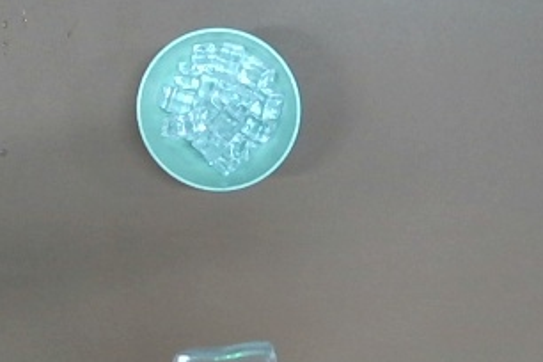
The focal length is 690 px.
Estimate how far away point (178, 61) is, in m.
0.573
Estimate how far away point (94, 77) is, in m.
0.606
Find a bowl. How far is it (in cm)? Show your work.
Position in the image: (176, 158)
Opposite edges: (161, 51), (276, 167)
Span in pixels = sqrt((276 - 161)**2 + (167 - 51)**2) = 163 px
Physical span ~ 13.3 cm
Depth = focal length * physical span / span in pixels = 690 * 13.3 / 163 = 56.3 cm
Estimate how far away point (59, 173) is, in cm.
62.5
